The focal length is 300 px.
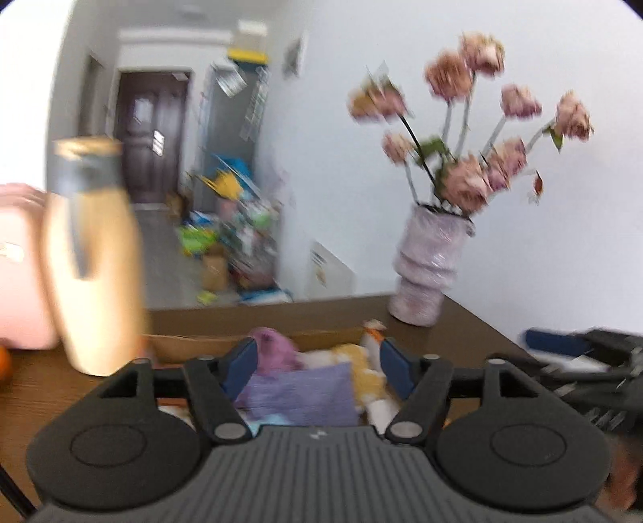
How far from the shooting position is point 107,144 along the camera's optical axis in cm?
26.8

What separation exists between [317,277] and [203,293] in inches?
37.26

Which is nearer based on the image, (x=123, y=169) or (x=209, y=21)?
(x=209, y=21)

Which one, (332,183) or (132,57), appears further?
(132,57)

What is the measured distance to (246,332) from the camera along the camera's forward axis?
1.638 feet

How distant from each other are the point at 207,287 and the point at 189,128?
2991 millimetres

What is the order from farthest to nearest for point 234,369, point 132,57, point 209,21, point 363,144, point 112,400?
point 132,57 > point 209,21 > point 363,144 > point 234,369 > point 112,400

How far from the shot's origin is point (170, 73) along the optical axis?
3276mm

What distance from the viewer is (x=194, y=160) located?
3965 mm

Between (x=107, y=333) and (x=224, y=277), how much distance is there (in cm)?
181.2

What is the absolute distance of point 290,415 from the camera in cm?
28.9

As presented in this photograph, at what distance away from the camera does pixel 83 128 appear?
2433mm

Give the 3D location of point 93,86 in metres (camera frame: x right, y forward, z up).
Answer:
(-2.743, 2.328, 2.202)

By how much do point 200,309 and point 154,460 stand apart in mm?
527

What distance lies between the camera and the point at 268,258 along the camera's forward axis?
2135mm

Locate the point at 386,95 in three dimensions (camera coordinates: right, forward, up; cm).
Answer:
(7.7, 30.1, 20.1)

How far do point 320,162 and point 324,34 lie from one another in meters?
0.85

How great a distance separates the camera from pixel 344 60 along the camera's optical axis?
1226 mm

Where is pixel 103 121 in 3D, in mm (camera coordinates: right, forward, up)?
(-2979, 2970, 2029)

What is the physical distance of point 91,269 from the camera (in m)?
0.27

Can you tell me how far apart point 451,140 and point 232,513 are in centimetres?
89.0

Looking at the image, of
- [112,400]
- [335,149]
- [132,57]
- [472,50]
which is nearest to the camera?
[112,400]
